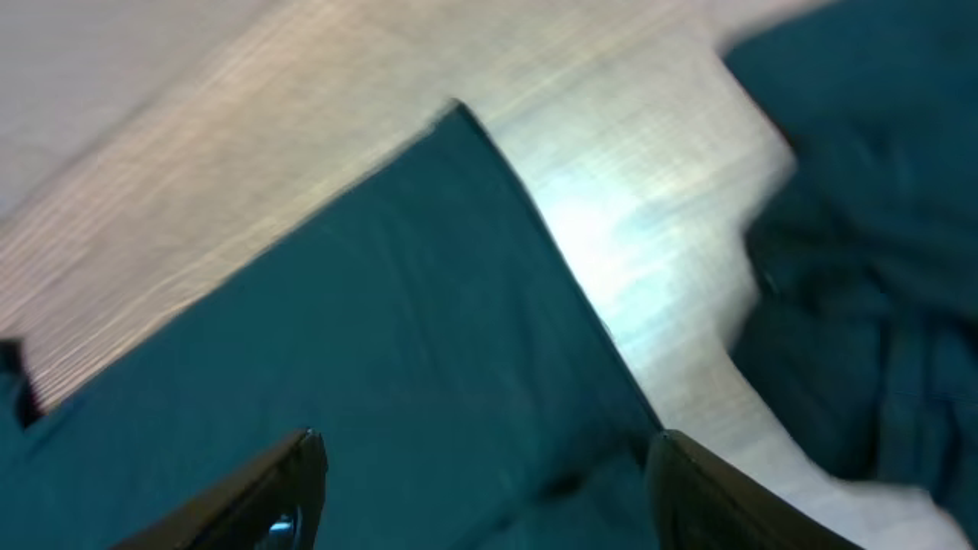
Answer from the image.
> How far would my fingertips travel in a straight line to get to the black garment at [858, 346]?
20.4 centimetres
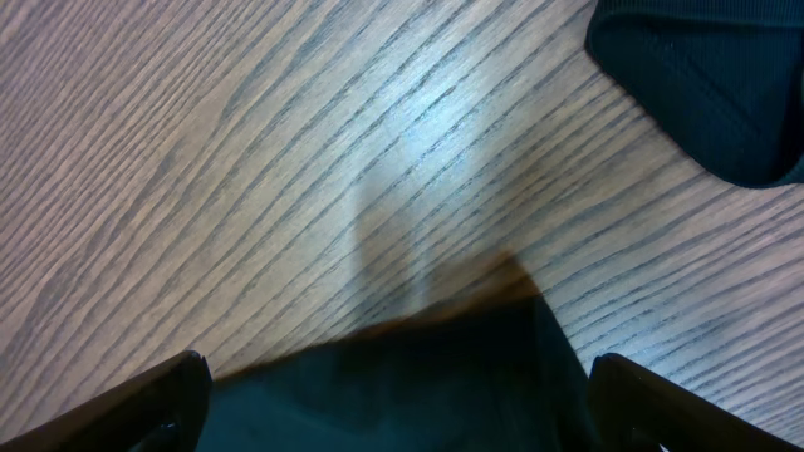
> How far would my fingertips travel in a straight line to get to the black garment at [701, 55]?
13.7 centimetres
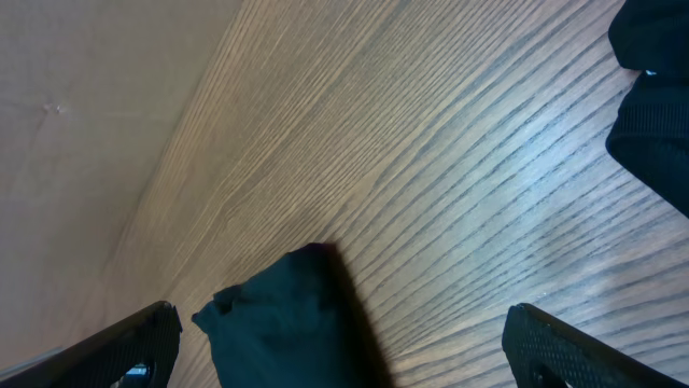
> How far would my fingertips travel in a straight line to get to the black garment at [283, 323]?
20.1 centimetres
